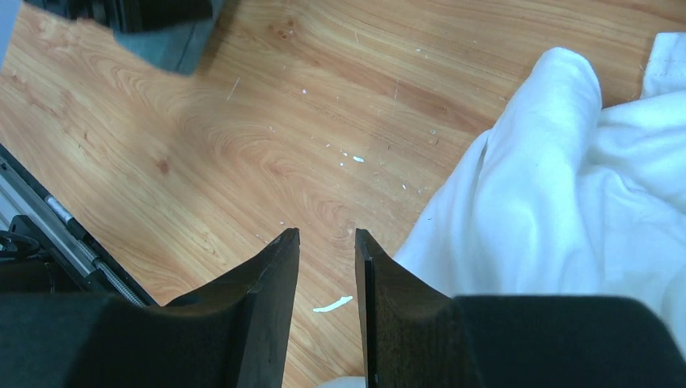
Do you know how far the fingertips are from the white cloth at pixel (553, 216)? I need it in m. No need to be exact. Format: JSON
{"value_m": 0.09}
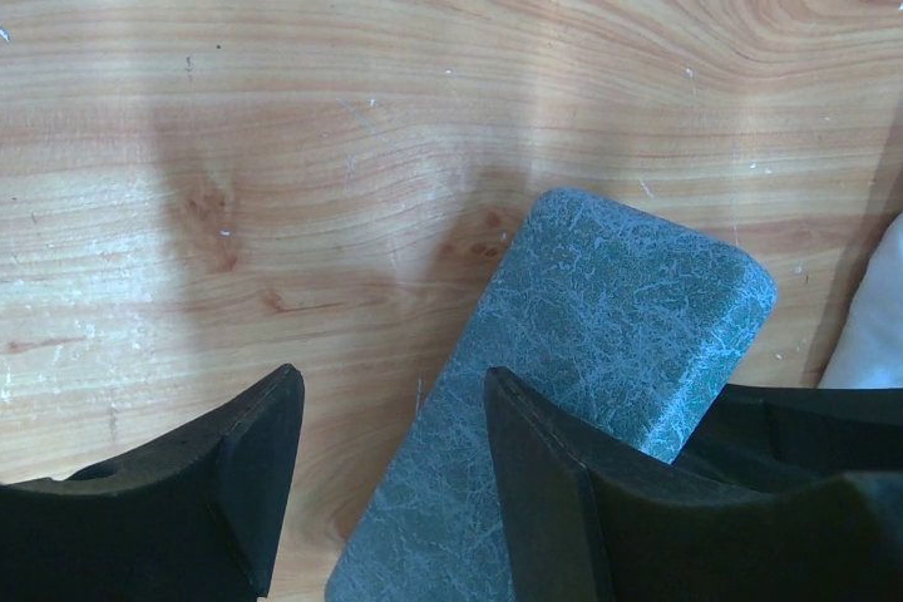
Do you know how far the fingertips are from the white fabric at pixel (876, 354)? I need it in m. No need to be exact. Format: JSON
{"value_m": 0.22}
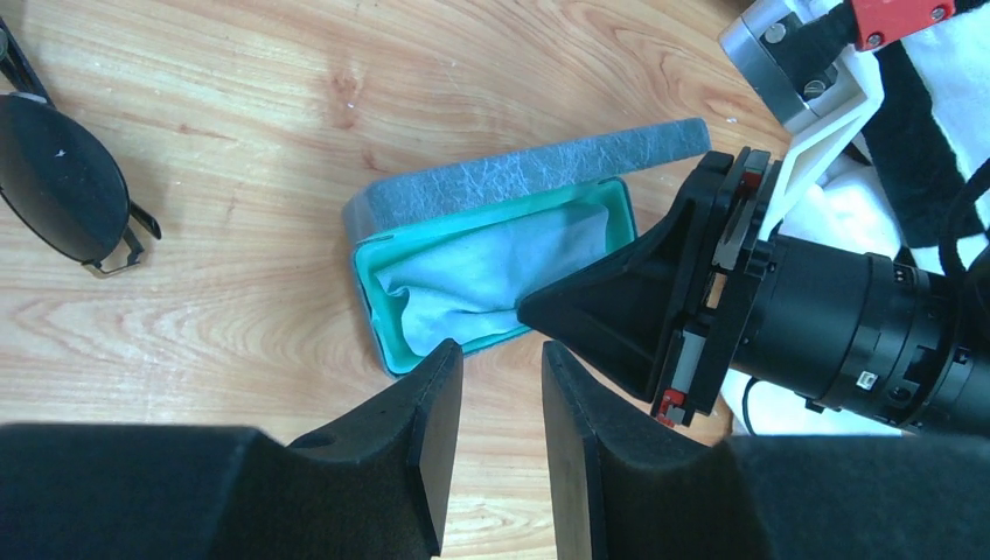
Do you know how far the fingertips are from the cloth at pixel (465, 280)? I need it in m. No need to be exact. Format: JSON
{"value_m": 0.11}
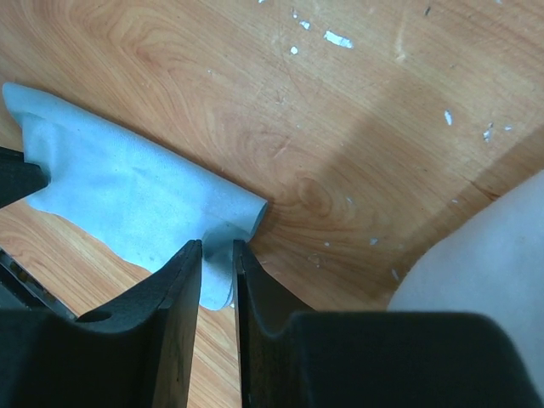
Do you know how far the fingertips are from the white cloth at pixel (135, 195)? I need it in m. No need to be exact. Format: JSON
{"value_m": 0.05}
